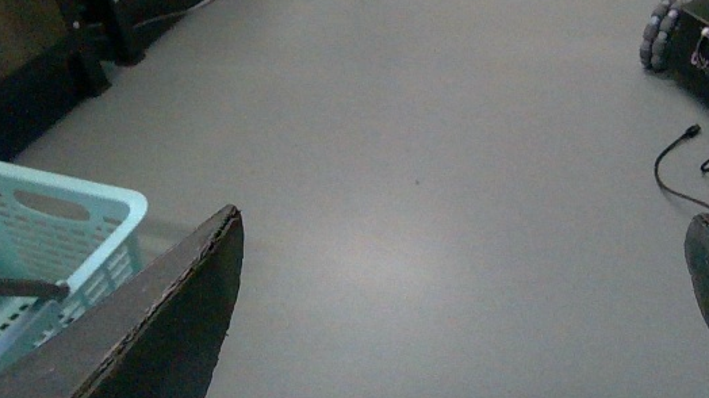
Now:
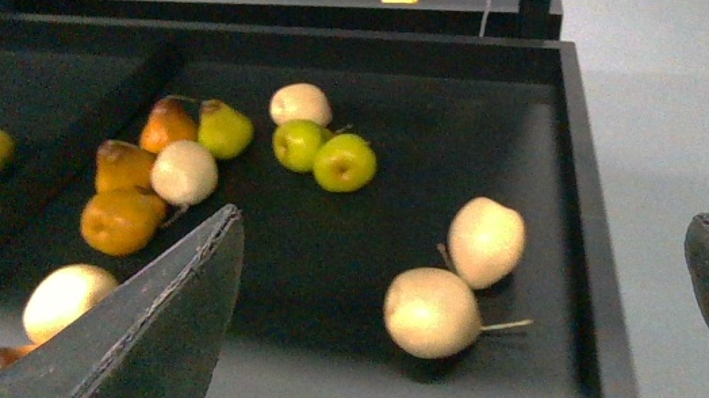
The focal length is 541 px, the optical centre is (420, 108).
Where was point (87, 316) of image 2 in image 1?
on the gripper
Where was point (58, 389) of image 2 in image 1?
on the gripper
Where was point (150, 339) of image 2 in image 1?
on the gripper
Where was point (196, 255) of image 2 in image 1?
on the gripper
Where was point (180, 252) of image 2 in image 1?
on the gripper
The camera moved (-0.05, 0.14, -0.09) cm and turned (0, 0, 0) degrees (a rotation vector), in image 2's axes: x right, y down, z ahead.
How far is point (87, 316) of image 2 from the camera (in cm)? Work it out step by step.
Match in image 1: it moves with the camera, so can't triangulate
Depth ≈ 7.0 cm
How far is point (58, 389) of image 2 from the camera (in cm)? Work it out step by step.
Match in image 1: it moves with the camera, so can't triangulate
Depth ≈ 5.9 cm
